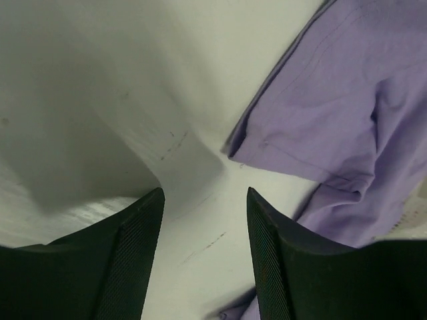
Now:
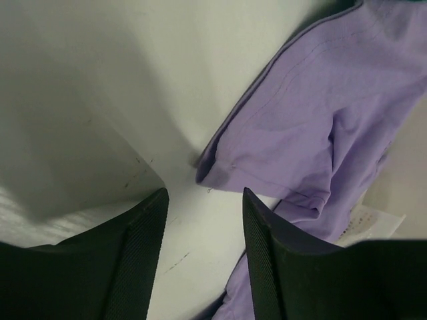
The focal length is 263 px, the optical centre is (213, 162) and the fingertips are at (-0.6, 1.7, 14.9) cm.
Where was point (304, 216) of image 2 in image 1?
[345, 199]
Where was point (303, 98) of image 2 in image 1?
[338, 70]
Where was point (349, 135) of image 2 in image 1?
[395, 112]
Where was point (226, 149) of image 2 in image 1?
[257, 125]
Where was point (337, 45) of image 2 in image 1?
[373, 9]
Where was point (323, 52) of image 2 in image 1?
[358, 19]
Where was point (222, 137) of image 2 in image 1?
[253, 112]
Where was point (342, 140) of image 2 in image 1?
[387, 119]
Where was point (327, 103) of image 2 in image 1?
[366, 74]
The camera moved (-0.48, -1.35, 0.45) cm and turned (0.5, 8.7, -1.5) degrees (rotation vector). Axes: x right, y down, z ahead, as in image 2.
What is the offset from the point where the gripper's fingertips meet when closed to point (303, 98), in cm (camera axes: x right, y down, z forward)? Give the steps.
Same point in image 1: (338, 70)
Lens distortion: small
With the camera's turn undone = (338, 70) rotated by (-0.5, -8.7, 1.5) degrees = (294, 80)
Shift in y = 80 - 98 = -18 px
Pixels from centre = 80 - 162 = -82 px
Depth = (focal length * move down - pixels from centre * move ahead) / shift = (263 * (-1.35) - (-82) * 0.45) / (-18) = (-355.05 - (-36.9)) / (-18) = -318.15 / (-18) = 17.7 cm
Right of the camera = (x - centre x) * depth / focal length = (303 - 213) * 17.7 / 263 = 6.1 cm
Down from the camera = (y - centre y) * depth / focal length = (98 - 162) * 17.7 / 263 = -4.3 cm
Offset = (right, down, depth) - fingertips = (6.1, -4.3, 17.7) - (-0.6, 1.7, 14.9) = (6.7, -6.0, 2.8) cm
Between the fingers? no
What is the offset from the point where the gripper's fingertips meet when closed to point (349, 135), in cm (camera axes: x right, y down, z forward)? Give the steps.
Same point in image 1: (395, 112)
Lens distortion: small
With the camera's turn undone = (395, 112) rotated by (-0.5, -8.7, 1.5) degrees = (342, 122)
Shift in y = 122 - 135 = -13 px
Pixels from centre = 122 - 162 = -40 px
Depth = (focal length * move down - pixels from centre * move ahead) / shift = (263 * (-1.35) - (-40) * 0.45) / (-13) = (-355.05 - (-18)) / (-13) = -337.05 / (-13) = 25.9 cm
Right of the camera: about 13.6 cm
Down from the camera: about -2.7 cm
Offset = (right, down, depth) - fingertips = (13.6, -2.7, 25.9) - (-0.6, 1.7, 14.9) = (14.2, -4.4, 11.0) cm
Between the fingers? no
